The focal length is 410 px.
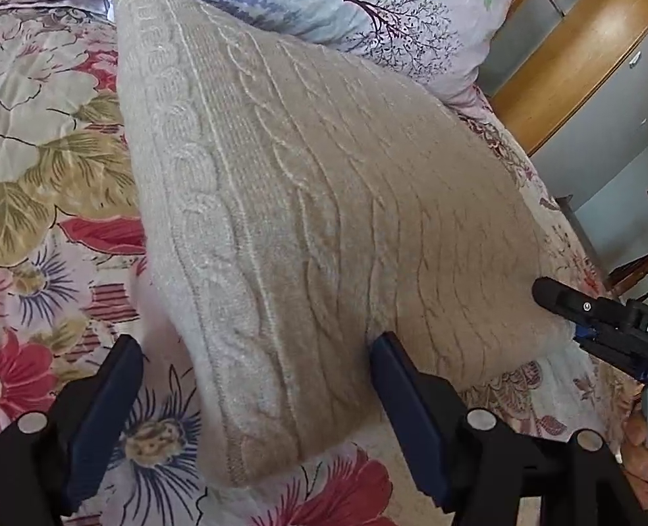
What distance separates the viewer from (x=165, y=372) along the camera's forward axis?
0.118 metres

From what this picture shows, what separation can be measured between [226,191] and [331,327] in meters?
0.049

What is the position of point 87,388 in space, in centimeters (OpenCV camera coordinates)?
(-5.4, 3.0, 8.0)

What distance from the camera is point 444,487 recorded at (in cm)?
6.8

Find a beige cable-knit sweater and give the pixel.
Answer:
[293,219]

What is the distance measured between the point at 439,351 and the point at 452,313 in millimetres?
20

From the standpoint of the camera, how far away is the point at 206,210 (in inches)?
4.28

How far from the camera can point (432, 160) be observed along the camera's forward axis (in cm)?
19.3

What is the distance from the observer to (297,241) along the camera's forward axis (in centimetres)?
11.6

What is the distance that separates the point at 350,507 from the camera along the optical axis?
127 millimetres

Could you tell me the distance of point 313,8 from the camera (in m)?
0.245

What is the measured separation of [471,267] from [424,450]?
11.2 centimetres

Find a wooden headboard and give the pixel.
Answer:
(609,8)

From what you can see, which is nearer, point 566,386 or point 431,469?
point 431,469

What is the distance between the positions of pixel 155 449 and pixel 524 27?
5.596 ft

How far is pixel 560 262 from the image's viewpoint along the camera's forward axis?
0.383 metres

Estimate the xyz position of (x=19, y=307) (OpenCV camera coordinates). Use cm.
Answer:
(-9.3, 1.6, 9.9)

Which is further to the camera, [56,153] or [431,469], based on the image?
[56,153]

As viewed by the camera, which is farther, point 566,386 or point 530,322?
point 566,386
